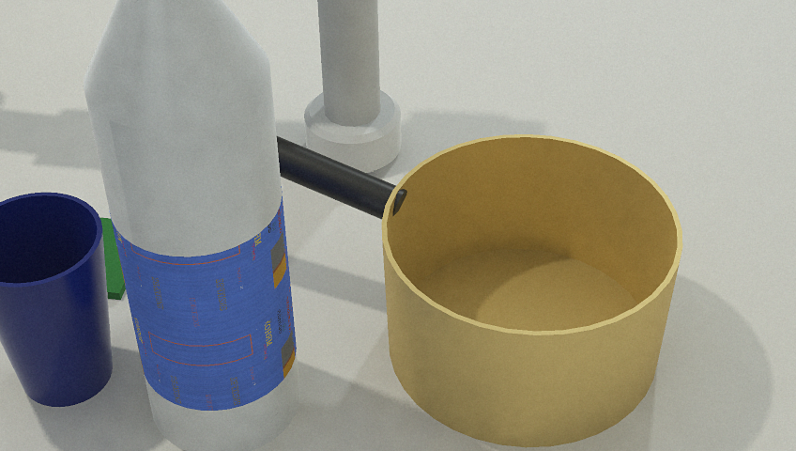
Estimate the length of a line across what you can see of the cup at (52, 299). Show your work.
Physical size: about 12.7 cm
Endpoints: (44, 192), (60, 406)
Apparent size = sqrt((60 - 44)^2 + (406 - 192)^2) = 215 px
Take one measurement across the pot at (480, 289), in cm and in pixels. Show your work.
Physical size: about 18.4 cm
Endpoints: (479, 138), (481, 440)
Apparent size = sqrt((481 - 479)^2 + (440 - 138)^2) = 302 px
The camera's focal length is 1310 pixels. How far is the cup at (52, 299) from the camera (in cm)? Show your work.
Distance from the camera = focal length * physical size / apparent size = 1310 * 12.7 / 215 = 77.4 cm
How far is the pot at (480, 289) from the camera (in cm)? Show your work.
Distance from the camera = focal length * physical size / apparent size = 1310 * 18.4 / 302 = 79.8 cm
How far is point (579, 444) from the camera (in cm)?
74.5
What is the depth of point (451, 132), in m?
0.963
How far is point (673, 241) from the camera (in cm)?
74.6
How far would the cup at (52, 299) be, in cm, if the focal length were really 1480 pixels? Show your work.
Distance from the camera = focal length * physical size / apparent size = 1480 * 12.7 / 215 = 87.4 cm
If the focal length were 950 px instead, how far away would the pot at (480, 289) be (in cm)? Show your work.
Distance from the camera = focal length * physical size / apparent size = 950 * 18.4 / 302 = 57.9 cm
